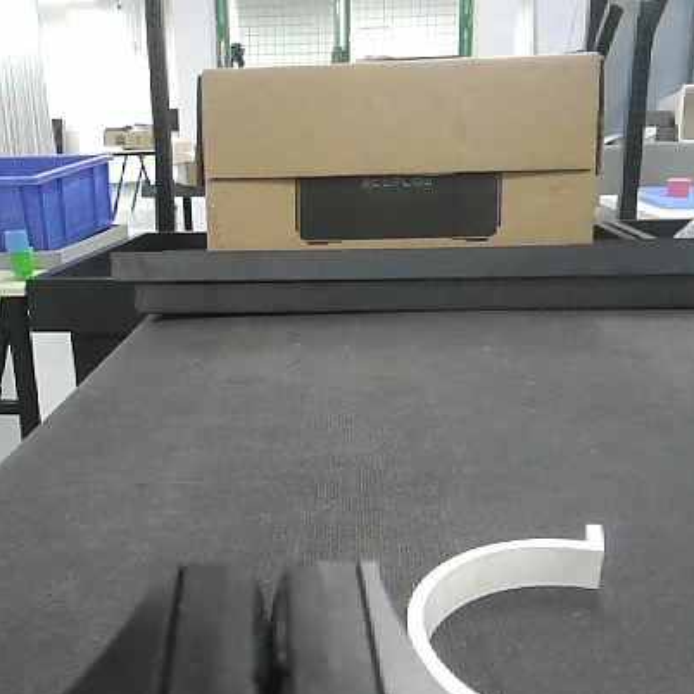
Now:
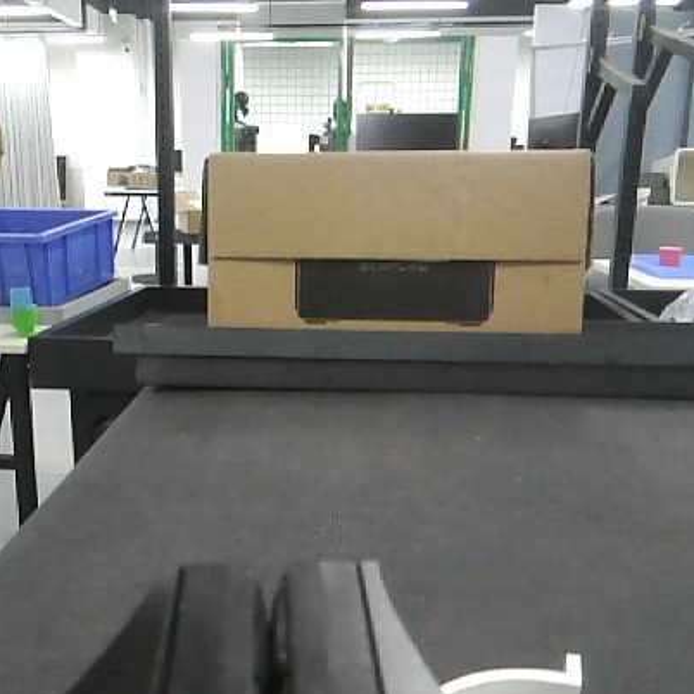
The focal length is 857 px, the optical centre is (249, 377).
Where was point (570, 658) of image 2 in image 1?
[590, 528]
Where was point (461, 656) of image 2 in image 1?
[476, 534]
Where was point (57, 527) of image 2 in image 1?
[57, 439]
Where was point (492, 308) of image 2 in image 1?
[500, 221]
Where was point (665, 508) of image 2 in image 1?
[682, 402]
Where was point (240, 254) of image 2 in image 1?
[238, 175]
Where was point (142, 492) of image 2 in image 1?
[144, 407]
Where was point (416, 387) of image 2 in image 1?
[423, 306]
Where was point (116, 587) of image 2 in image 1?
[119, 489]
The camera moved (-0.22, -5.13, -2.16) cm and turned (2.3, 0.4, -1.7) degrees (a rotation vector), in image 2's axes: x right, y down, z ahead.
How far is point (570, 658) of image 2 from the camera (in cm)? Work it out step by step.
Same point in image 1: (590, 528)
Lens distortion: small
With the camera's turn undone = (590, 528) rotated by (-2.3, -0.4, 1.7) degrees = (581, 573)
Shift in y = 573 - 658 = -85 px
Pixels from centre = 573 - 377 = 196 px
Depth = (focal length × move down - pixels from centre × move ahead) / shift = (857 × (-5.13) - 196 × (-2.16)) / (-85) = (-4396.41 - (-423.36)) / (-85) = -3973.05 / (-85) = 46.7 cm
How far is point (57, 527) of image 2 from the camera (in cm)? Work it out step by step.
Same point in image 1: (57, 439)
Lens distortion: small
With the camera's turn undone = (57, 439) rotated by (-2.3, -0.4, 1.7) degrees = (48, 468)
Shift in y = 468 - 527 = -59 px
Pixels from centre = 468 - 377 = 91 px
Depth = (focal length × move down - pixels from centre × move ahead) / shift = (857 × (-5.13) - 91 × (-2.16)) / (-59) = (-4396.41 - (-196.56)) / (-59) = -4199.85 / (-59) = 71.2 cm
